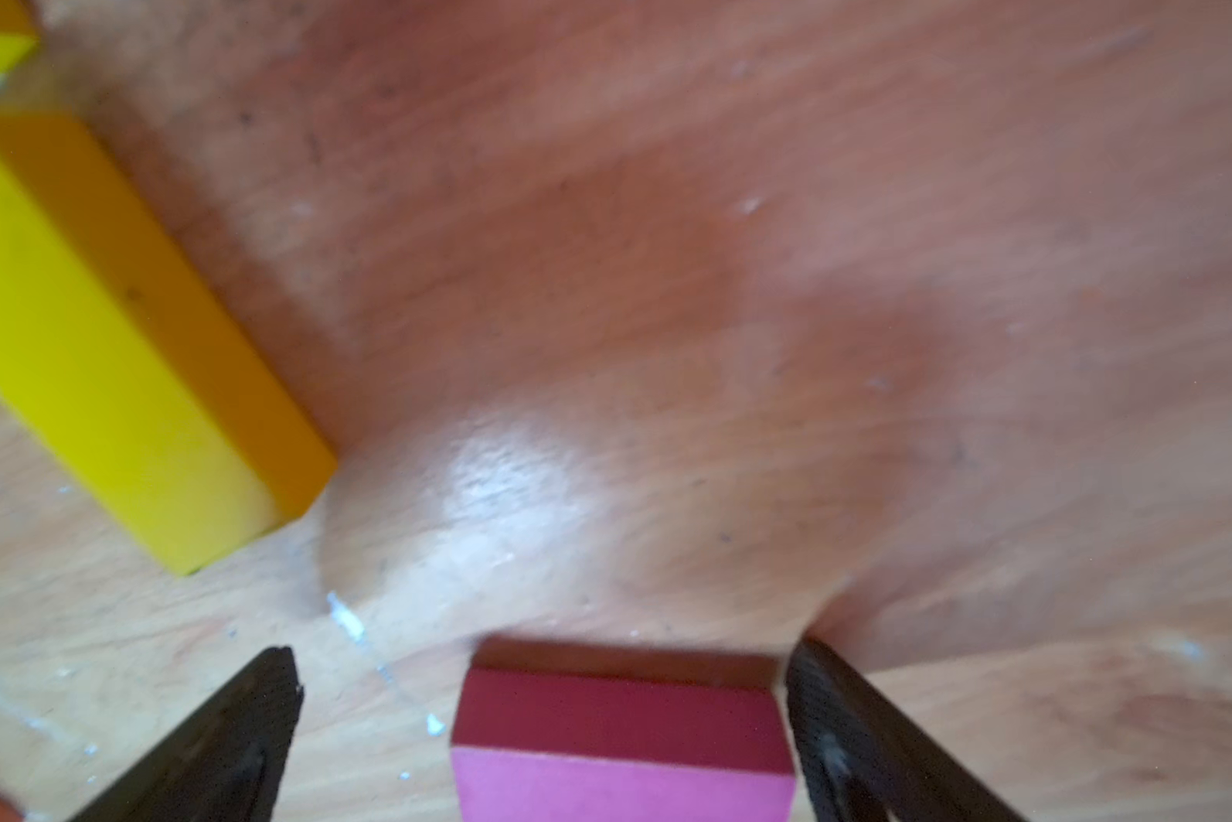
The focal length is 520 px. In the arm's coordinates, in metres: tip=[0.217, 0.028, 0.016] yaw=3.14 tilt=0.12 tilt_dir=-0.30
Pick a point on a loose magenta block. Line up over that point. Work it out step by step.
Loose magenta block: pixel (621, 761)
Where the gripper would land: (553, 640)
Gap right in the image ≈ 0.014 m
Gap up in the image ≈ -0.011 m
Image right, in the arm's axes = (cos(yaw), sin(yaw)) = (cos(3.14), sin(3.14)) = (-1.000, 0.002)
Image up, in the arm's axes = (-sin(yaw), cos(yaw)) = (-0.002, -1.000)
Move = gap right × image right + gap up × image up = 0.014 × (-1.000, 0.002) + (-0.011) × (-0.002, -1.000) = (-0.014, 0.011) m
New position = tip + move = (0.217, 0.028) + (-0.014, 0.011) = (0.203, 0.039) m
Length of the move = √((-0.014)² + 0.011²) = 0.018 m
Lined up before moving (within 0.02 m)? 0.018 < 0.02, so yes
